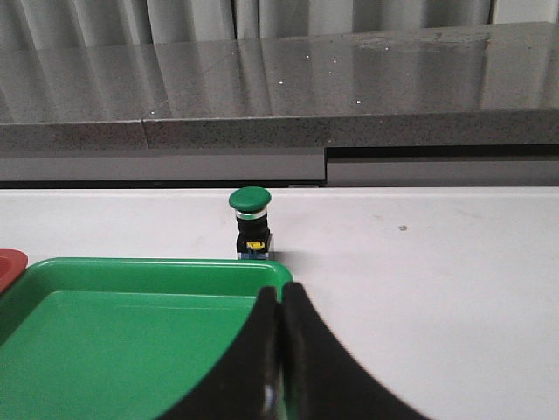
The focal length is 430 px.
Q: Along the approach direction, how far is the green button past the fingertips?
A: 0.262 metres
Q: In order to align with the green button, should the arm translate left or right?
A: left
